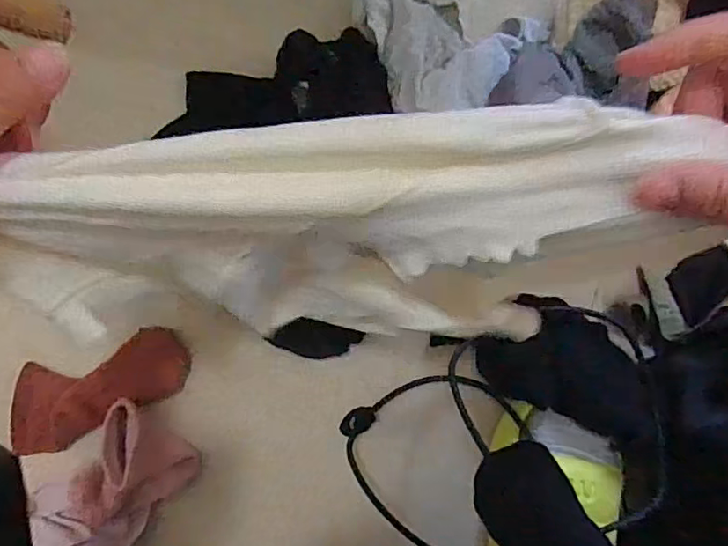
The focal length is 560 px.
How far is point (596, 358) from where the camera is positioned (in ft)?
1.434

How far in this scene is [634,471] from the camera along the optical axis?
41.8 cm

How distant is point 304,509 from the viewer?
18.89 inches

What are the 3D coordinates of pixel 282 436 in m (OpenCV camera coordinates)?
(-0.068, 0.137, 0.472)

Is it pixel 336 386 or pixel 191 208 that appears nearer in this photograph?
pixel 191 208

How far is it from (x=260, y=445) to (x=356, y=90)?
0.296m

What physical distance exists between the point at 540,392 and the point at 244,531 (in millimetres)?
277

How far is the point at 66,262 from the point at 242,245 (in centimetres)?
7.8

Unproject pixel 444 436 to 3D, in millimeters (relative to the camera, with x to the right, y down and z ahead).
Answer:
(69, 140, 482)

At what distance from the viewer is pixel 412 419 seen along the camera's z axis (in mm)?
483

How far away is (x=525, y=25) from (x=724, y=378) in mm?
294

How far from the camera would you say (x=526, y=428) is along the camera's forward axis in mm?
444

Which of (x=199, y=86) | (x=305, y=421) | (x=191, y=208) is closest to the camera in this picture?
(x=191, y=208)

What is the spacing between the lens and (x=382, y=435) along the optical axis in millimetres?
479

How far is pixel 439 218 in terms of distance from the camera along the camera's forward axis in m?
0.207

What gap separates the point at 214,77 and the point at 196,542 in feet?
1.258

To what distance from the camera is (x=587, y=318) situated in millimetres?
441

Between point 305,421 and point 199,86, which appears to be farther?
point 305,421

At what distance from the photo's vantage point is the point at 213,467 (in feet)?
1.564

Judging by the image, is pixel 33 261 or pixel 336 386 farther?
pixel 336 386

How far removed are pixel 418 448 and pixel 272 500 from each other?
0.433 ft

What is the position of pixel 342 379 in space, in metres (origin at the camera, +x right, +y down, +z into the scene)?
(-0.017, 0.088, 0.462)

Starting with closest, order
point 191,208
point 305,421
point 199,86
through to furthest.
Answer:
1. point 191,208
2. point 199,86
3. point 305,421
